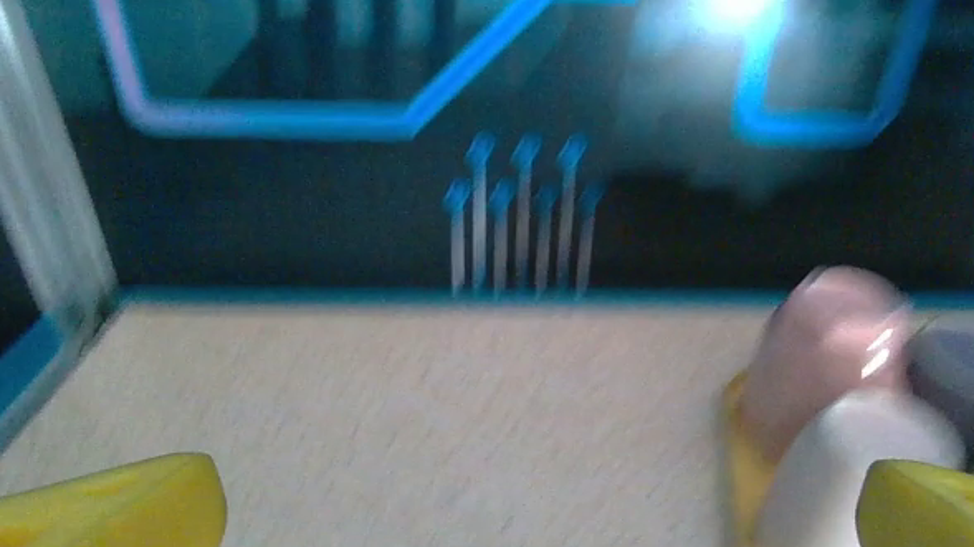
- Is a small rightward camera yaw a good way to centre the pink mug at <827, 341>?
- Yes.
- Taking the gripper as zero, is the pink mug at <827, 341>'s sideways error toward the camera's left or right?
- Right.
